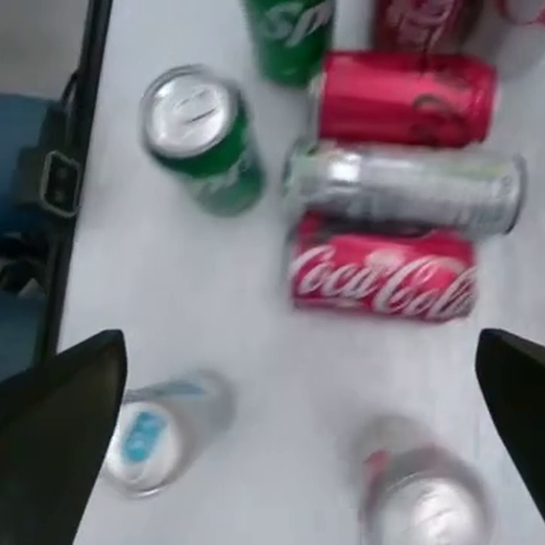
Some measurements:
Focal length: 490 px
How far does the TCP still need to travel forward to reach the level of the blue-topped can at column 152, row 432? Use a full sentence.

For the fingertips to be even with the blue-topped can at column 152, row 432, the arm must advance 0.104 metres.

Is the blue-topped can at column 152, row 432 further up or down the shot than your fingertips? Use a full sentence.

In the shot, the blue-topped can at column 152, row 432 appears further down.

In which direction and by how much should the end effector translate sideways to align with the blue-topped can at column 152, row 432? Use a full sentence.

With respect to the gripper tips, the lateral displacement of the blue-topped can at column 152, row 432 is 0.065 metres to the left.

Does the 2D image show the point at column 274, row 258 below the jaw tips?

No.

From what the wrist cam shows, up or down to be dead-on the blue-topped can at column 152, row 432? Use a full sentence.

The gripper, to aim squarely at the blue-topped can at column 152, row 432, must move in the image down.

